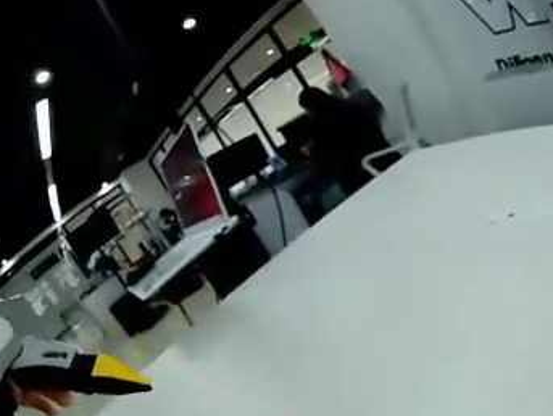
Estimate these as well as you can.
### Distance between the point at column 374, row 58 and the point at column 536, row 273 please
(1) 217 cm
(2) 144 cm
(1)

### Any idea how far the point at column 360, row 70 is from the point at column 331, row 207?
(1) 101 cm
(2) 205 cm
(1)

### How much distance separates the camera from the point at column 331, row 207?
(1) 215 cm
(2) 48 cm
(3) 101 cm
(1)

### Which is farther from the spot the photo was taken from, the point at column 242, row 142 or the point at column 374, row 58?
(1) the point at column 242, row 142
(2) the point at column 374, row 58
(1)

### Say whether the point at column 439, row 55 sits closer to the lens than the point at column 360, row 70 does.
(1) No
(2) Yes
(2)

### Tell me the distance from the viewpoint to the point at column 536, row 273.
(1) 56 cm
(2) 26 cm
(2)

### I'm wondering how far the point at column 91, row 302 is from the point at column 439, row 55.
(1) 767 cm
(2) 3327 cm
(3) 1598 cm
(4) 368 cm
(4)

